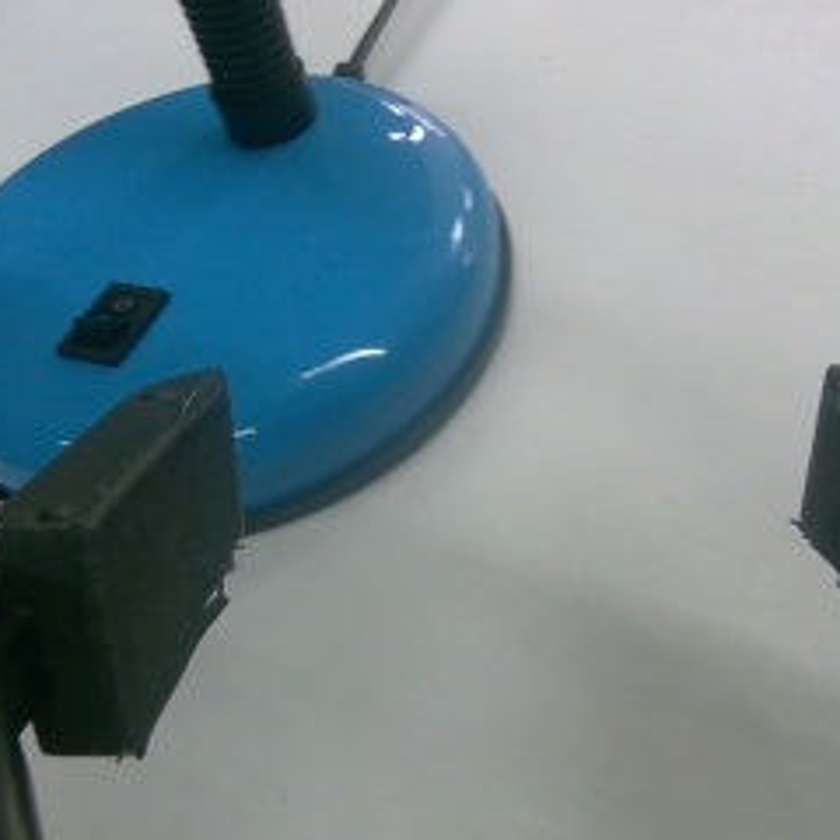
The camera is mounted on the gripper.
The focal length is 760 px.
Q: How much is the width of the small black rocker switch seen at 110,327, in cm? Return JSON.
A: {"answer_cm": 2.0}
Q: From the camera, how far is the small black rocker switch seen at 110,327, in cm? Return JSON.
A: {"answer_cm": 15.8}
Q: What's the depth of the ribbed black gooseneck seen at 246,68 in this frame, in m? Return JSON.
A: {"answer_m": 0.179}
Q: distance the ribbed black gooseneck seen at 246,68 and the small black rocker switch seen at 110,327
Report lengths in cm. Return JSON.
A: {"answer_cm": 7.1}
